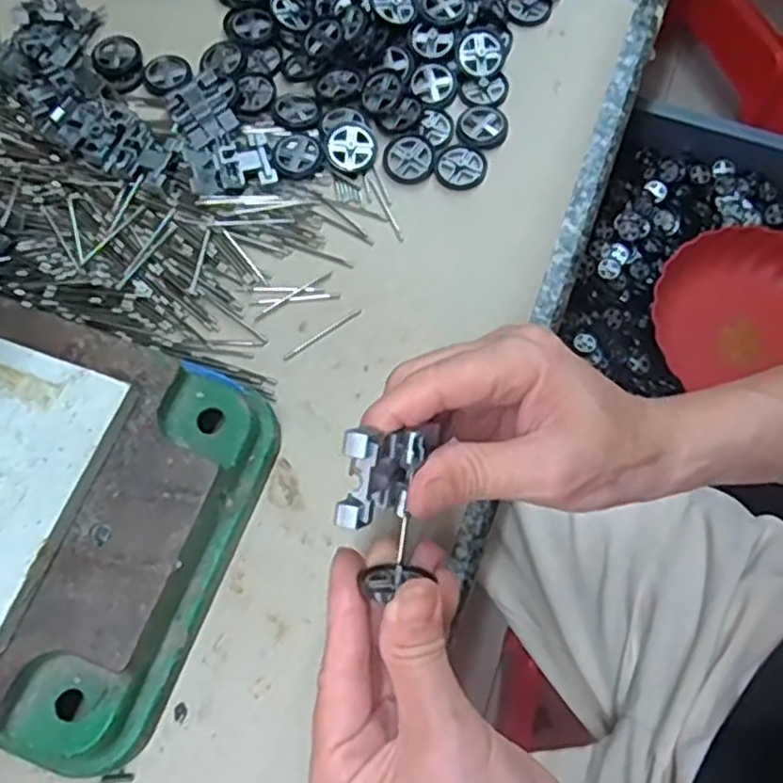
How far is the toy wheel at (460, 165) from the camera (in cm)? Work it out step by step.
Opposite edges: (434, 167), (487, 167)
True size: about 2.8 cm
Size in the image = 487 - 434 = 53 px
Focal length: about 730 px
Distance from the camera = focal length * true size / size in the image = 730 * 2.8 / 53 = 38.6 cm
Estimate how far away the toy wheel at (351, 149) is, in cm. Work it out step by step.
Opposite edges: (351, 123), (351, 176)
True size: about 2.8 cm
Size in the image = 176 - 123 = 53 px
Distance from the camera = focal length * true size / size in the image = 730 * 2.8 / 53 = 38.6 cm
